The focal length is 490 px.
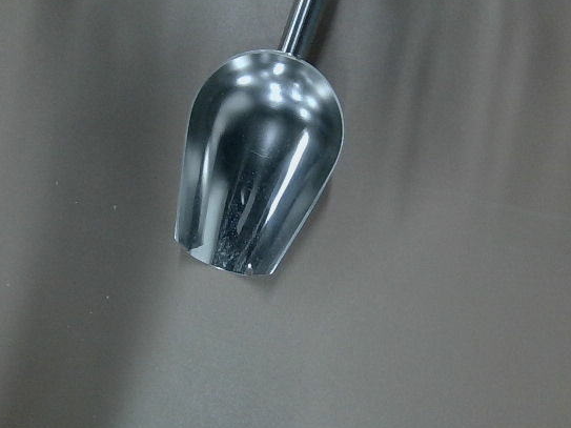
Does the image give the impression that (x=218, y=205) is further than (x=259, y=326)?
No

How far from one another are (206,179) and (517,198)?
0.719ft

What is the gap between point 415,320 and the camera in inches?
13.71

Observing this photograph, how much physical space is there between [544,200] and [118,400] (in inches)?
13.17

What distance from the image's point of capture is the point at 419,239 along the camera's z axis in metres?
0.348

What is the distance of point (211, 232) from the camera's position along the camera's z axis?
0.322 meters

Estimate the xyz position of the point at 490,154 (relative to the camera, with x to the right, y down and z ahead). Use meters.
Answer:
(0.145, -0.042, 0.349)

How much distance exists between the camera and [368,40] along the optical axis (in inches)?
13.57

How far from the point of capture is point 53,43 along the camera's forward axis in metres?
0.334

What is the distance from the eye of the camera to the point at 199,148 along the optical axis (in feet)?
1.012

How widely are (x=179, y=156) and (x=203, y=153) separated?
0.127 ft

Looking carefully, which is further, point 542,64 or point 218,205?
point 542,64

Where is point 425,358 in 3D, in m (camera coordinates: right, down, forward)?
(0.100, 0.103, 0.349)

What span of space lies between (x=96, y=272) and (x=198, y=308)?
0.076 meters

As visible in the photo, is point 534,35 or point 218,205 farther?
point 534,35

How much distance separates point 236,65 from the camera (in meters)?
0.297

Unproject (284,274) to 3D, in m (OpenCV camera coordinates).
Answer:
(-0.001, 0.043, 0.343)

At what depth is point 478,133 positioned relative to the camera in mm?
349

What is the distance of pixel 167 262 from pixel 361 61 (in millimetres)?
196

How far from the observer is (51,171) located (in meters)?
0.334

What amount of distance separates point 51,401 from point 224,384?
0.123m
